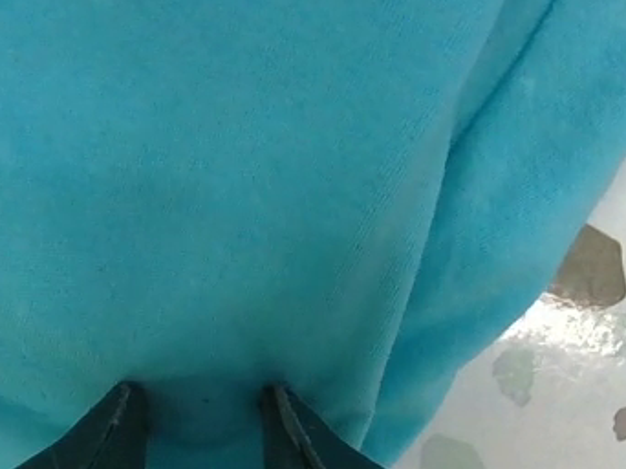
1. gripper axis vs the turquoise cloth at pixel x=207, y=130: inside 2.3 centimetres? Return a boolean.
false
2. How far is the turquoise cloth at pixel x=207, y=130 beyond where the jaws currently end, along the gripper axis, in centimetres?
2 centimetres along the approach axis.
